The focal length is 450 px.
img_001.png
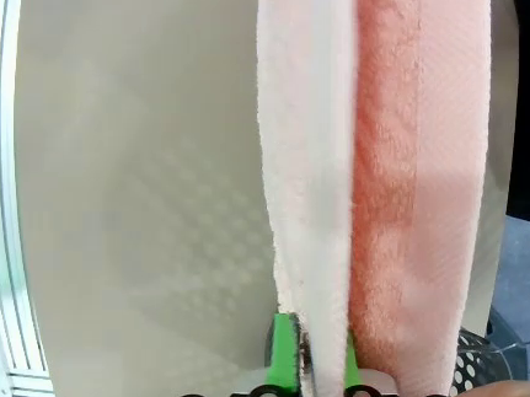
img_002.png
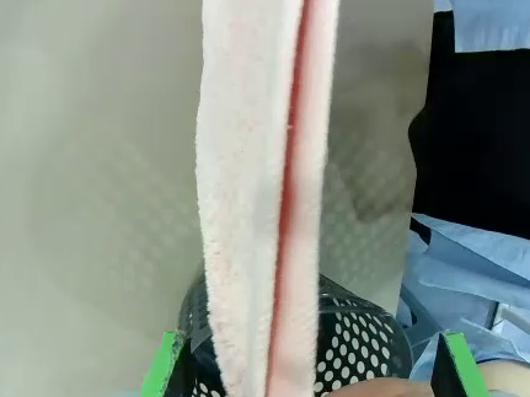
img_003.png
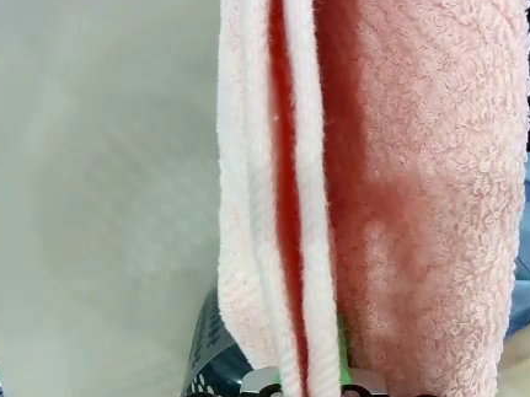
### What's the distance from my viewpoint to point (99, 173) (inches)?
18.4

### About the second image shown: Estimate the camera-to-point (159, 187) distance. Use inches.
19.7

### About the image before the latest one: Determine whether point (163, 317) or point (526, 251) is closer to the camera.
point (526, 251)

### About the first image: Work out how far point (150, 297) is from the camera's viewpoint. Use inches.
19.4

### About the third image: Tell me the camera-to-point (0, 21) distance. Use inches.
16.3

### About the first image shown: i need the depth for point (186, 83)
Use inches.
17.8

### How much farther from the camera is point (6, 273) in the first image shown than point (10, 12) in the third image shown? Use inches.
7.8

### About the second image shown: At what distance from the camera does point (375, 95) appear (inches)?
21.1

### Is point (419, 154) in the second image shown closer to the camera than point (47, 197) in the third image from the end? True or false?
false

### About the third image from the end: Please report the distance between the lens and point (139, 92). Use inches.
17.7

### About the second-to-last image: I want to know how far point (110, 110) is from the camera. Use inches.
18.5

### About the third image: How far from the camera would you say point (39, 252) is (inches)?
18.7

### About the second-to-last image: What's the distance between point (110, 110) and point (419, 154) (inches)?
15.3

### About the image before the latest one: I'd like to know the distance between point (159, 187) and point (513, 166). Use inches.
15.4

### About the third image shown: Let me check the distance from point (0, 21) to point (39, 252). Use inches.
10.7

